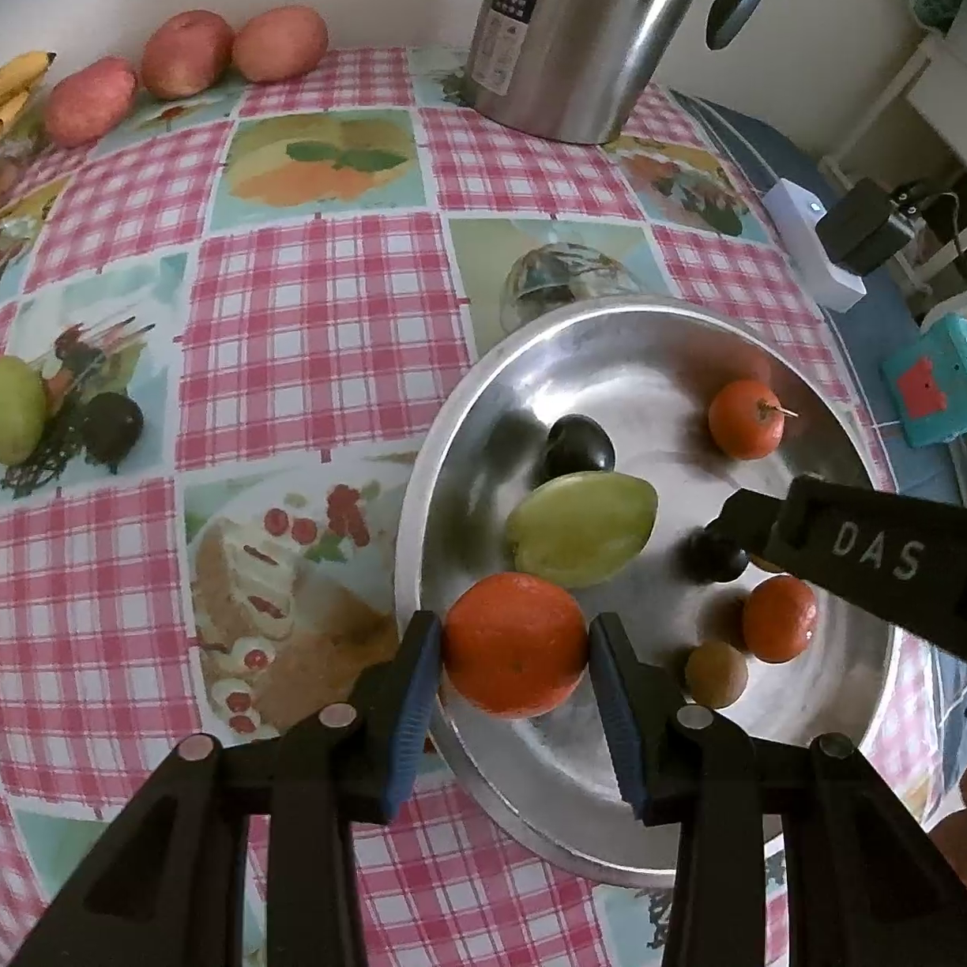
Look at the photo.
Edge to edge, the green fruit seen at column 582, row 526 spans 47 millimeters.
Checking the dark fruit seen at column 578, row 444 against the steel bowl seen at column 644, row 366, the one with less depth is the dark fruit.
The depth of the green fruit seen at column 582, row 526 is 148 millimeters.
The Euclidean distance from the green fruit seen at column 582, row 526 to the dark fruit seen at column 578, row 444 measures 35 millimeters.
